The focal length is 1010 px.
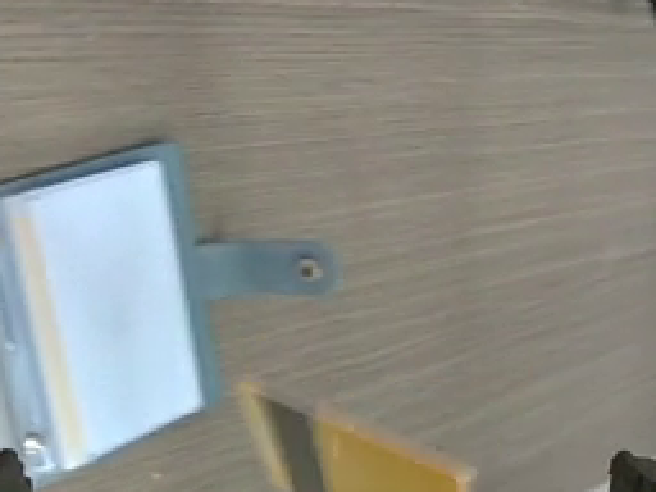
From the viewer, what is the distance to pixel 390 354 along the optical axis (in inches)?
18.55

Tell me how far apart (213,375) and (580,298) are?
0.278 meters

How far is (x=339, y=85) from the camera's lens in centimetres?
42.5

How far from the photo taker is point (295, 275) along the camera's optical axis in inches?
14.83

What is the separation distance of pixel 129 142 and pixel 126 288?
0.167 ft

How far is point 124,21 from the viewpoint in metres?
0.349

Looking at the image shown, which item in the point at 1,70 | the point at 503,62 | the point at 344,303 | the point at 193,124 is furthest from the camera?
the point at 503,62

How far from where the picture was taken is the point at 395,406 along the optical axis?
48.0cm

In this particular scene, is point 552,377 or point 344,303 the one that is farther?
point 552,377

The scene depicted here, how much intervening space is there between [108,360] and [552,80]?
0.977 feet

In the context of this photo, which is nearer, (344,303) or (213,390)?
(213,390)

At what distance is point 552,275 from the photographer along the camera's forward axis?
0.562 m

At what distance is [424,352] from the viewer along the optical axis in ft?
1.603

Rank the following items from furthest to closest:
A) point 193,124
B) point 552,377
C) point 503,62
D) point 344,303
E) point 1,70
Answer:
point 552,377 > point 503,62 > point 344,303 > point 193,124 > point 1,70

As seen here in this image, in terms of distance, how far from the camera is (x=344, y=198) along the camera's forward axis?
1.427 feet

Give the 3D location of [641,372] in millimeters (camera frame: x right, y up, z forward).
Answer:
(208, -84, 660)

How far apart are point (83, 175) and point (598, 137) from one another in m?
0.337

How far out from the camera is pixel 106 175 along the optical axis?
34.0 centimetres

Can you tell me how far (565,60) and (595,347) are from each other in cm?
17.7

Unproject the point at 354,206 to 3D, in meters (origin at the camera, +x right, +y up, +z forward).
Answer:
(0.012, 0.016, 0.441)

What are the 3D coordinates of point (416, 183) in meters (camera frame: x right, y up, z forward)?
(0.041, 0.028, 0.469)

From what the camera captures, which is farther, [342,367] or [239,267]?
[342,367]

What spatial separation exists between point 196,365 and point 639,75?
0.352 m
